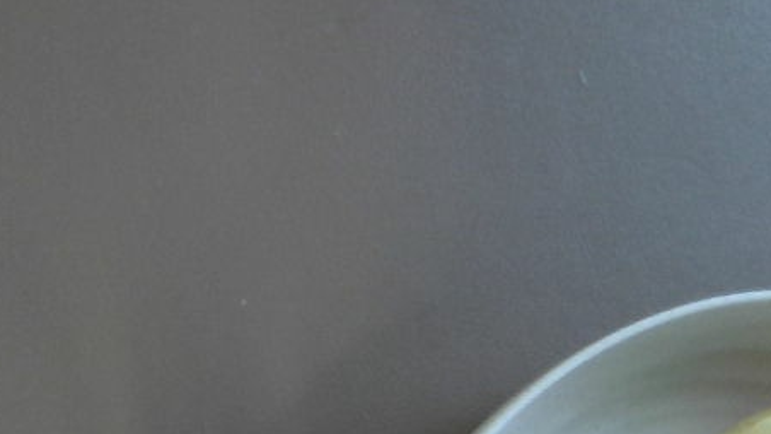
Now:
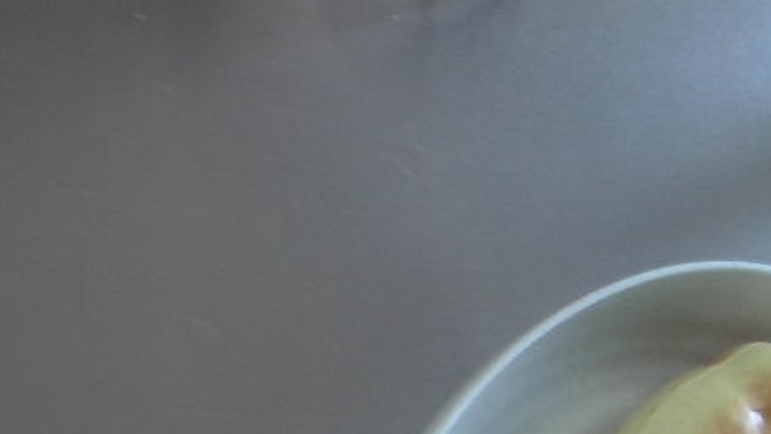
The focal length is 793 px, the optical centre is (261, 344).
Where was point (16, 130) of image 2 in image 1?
out of view
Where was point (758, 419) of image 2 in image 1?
out of view
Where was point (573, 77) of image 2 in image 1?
out of view
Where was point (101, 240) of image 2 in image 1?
out of view
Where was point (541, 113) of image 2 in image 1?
out of view
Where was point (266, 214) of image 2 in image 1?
out of view
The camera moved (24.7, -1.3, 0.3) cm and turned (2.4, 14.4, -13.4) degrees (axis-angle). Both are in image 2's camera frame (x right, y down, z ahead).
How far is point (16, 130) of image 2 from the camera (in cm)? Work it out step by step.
Same point in image 1: out of view, so can't triangulate
Depth by eye ≈ 25.9 cm
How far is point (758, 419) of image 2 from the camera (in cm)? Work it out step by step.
Same point in image 1: out of view, so can't triangulate
Depth by eye ≈ 18.4 cm
